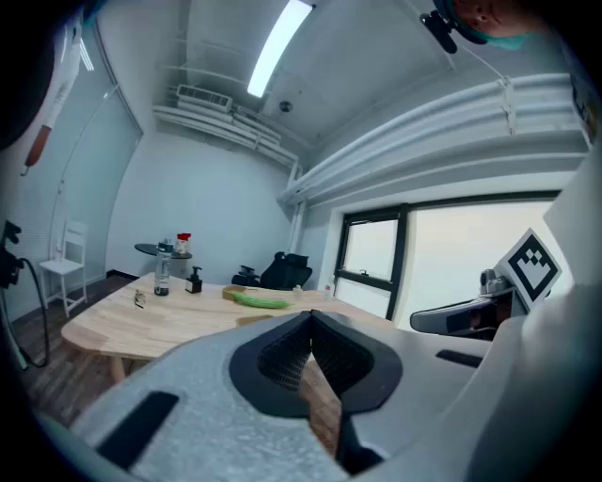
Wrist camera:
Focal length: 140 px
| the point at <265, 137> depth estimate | 206 cm |
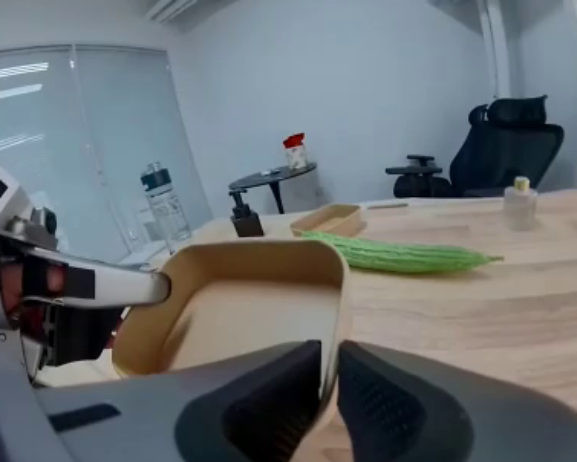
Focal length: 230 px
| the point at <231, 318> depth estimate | 17 cm |
